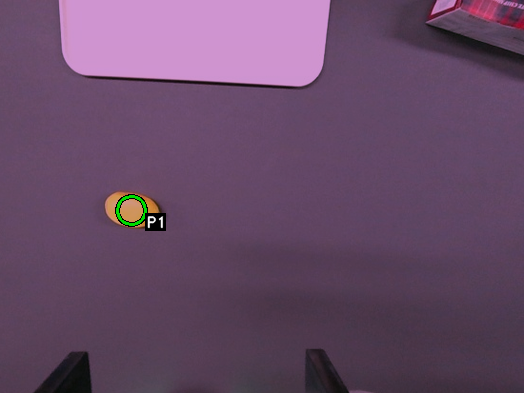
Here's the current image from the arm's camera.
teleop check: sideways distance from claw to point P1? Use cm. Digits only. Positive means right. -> -12.3
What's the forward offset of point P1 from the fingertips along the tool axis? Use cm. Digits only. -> 41.4
